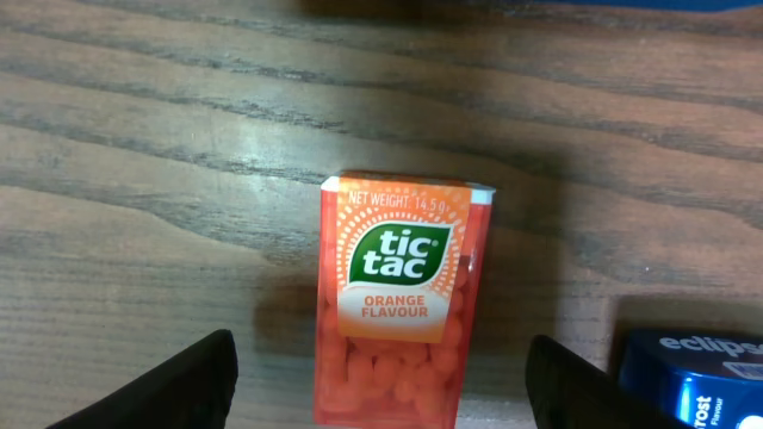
Measured at the fingertips, my distance to the orange mint box at x=399, y=262 is 2.7 cm.
From the fingertips, the distance to the blue mint box at x=699, y=370 comes to 7.3 cm.
